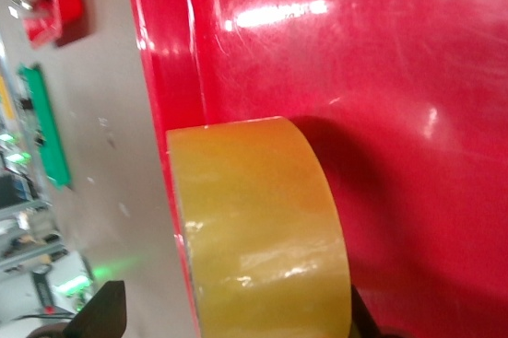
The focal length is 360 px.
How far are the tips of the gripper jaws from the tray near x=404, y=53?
Around 12.2 cm, I'd say.
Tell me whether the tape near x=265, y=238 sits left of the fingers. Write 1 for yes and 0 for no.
0
